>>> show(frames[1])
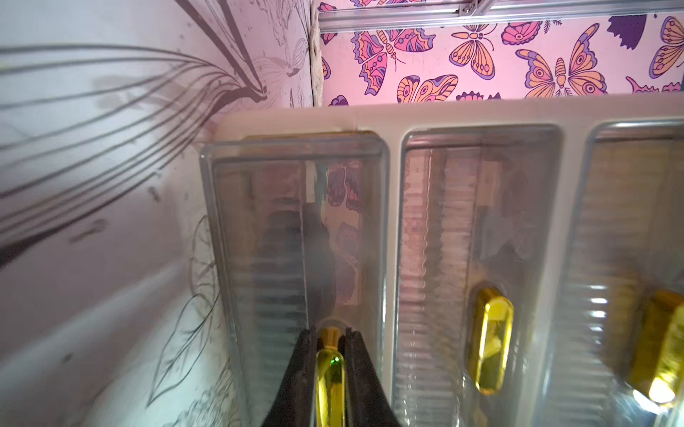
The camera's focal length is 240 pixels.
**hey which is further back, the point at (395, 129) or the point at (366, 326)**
The more distant is the point at (366, 326).

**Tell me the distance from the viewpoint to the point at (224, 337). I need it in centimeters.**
Around 12.5 centimetres.

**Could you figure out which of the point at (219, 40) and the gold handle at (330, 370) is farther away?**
The point at (219, 40), by depth.

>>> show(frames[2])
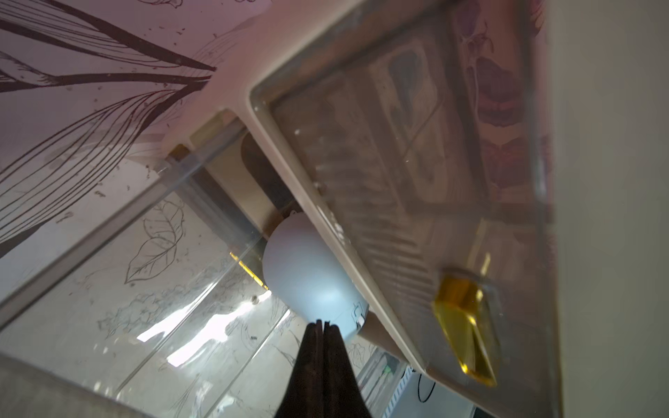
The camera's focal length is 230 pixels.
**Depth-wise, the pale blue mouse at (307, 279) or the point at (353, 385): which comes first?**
The point at (353, 385) is the nearer one.

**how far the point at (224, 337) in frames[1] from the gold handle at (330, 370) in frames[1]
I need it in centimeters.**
It's about 6.5 centimetres.

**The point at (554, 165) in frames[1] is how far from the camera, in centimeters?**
Close to 9.5 centimetres.

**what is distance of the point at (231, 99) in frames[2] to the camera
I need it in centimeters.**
7.3 centimetres.

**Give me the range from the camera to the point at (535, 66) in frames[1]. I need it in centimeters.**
Approximately 61.9 centimetres.

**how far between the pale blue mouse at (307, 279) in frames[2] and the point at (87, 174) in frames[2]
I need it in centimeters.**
approx 16.9 centimetres

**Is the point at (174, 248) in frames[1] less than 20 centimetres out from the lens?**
yes

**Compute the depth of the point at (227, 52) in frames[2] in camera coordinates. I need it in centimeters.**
I'd estimate 22.6 centimetres.

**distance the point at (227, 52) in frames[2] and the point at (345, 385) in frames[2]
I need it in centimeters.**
Roughly 26.4 centimetres.

